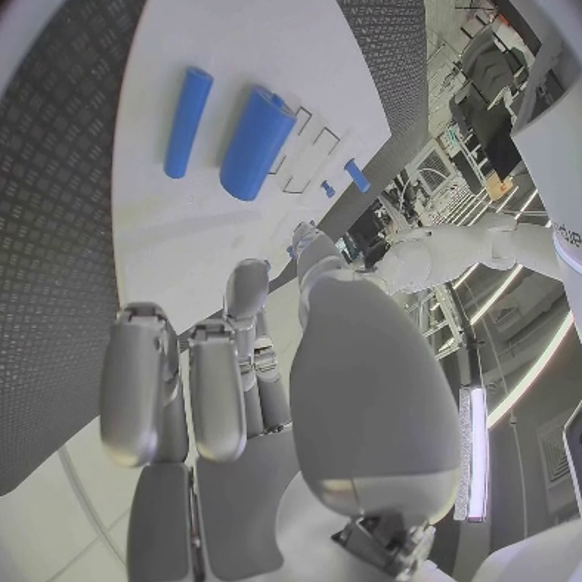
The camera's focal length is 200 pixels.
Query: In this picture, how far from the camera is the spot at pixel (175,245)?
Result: 16.4 cm.
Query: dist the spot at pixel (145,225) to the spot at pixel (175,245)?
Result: 4.1 cm.
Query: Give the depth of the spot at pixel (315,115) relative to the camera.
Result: 15.7 cm.
